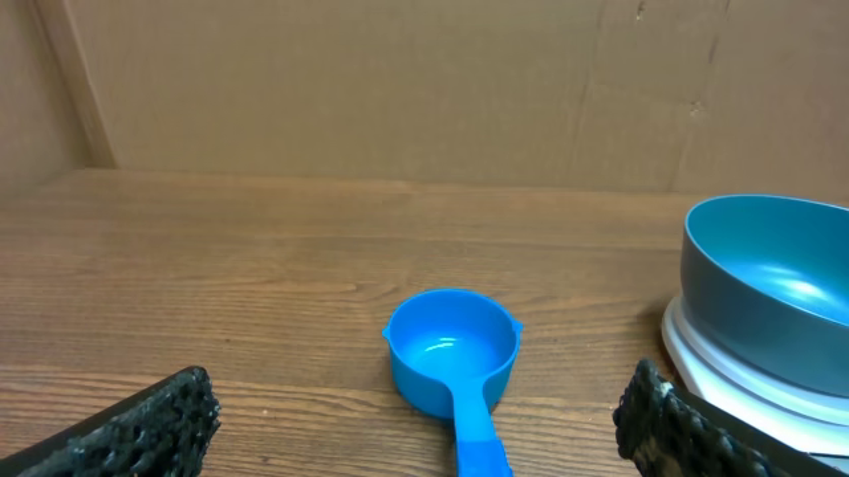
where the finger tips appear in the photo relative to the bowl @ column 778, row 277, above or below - Below.
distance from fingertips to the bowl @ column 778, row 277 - 38.0 cm.
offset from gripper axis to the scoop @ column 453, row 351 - 2.0 cm right, then 14.4 cm down.
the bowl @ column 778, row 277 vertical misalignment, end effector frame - 10.8 cm down.
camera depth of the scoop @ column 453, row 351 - 32.0 cm.
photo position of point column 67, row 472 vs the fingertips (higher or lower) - Lower.
